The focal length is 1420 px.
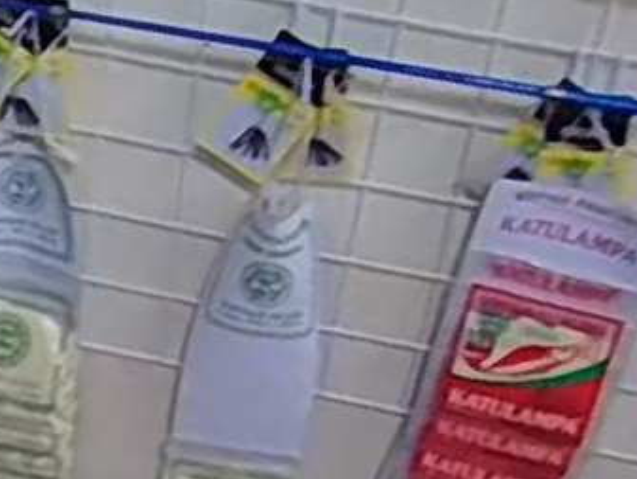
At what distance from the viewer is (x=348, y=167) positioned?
0.888m

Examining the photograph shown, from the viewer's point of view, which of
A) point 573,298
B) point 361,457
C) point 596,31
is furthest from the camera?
point 361,457

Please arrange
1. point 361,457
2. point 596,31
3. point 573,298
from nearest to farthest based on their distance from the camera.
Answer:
1. point 596,31
2. point 573,298
3. point 361,457

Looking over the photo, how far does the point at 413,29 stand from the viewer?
83.1 centimetres

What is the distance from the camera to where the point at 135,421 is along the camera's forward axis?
3.338 ft

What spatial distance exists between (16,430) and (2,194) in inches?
6.67

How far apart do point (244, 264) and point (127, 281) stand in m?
0.102

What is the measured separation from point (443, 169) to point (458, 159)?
1.2 cm

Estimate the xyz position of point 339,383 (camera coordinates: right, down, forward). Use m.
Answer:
(0.013, 0.096, 0.967)

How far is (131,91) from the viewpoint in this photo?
86.5 centimetres

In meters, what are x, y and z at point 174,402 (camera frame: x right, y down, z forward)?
(-0.098, 0.111, 0.974)

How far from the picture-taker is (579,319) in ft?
2.945

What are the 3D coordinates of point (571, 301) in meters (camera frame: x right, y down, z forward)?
(0.155, 0.038, 0.893)

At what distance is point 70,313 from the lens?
3.158 feet

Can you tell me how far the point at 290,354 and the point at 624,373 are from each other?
0.698 ft

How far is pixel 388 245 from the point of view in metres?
0.917

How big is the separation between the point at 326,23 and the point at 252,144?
9.3 centimetres

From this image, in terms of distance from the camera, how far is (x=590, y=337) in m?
0.902

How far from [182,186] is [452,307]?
0.621 ft

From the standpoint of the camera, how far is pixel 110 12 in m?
0.852

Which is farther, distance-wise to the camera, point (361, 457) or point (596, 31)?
point (361, 457)

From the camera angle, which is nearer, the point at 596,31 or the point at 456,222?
the point at 596,31
